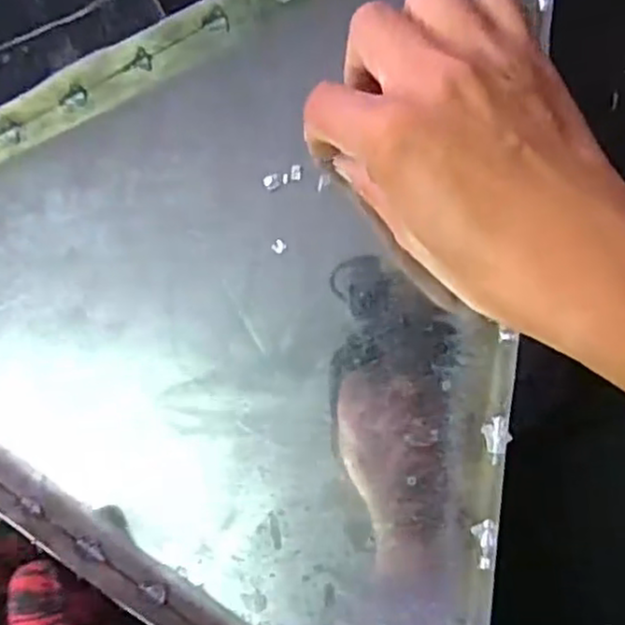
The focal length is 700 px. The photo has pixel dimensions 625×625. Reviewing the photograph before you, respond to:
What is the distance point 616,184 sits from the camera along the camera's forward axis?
0.820 feet

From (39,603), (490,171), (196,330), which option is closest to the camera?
(490,171)

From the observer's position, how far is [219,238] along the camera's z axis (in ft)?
1.125

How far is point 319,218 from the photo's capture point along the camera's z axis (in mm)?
342

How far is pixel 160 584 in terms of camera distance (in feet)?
1.146

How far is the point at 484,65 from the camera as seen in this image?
9.85 inches

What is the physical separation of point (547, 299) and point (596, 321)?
0.059ft

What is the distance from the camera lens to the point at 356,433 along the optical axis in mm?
343

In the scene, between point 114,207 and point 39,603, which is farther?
point 114,207

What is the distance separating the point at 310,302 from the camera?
13.55 inches

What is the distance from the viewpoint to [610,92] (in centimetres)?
33.2

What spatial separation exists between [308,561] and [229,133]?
8.42 inches

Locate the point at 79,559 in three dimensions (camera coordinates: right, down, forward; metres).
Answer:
(-0.119, 0.127, 0.351)

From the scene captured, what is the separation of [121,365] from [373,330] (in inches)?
5.04

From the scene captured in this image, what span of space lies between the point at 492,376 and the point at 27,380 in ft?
0.766

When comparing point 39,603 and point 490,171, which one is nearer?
point 490,171

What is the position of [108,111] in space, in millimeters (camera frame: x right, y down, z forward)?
(-99, -96, 349)

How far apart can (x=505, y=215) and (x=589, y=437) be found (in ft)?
0.767

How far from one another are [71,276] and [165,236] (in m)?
0.053

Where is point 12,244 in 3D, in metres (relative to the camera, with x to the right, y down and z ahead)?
(-0.150, -0.032, 0.353)

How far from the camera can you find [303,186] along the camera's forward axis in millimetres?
341

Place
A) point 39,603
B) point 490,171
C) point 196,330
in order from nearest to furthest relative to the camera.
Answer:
point 490,171 → point 39,603 → point 196,330
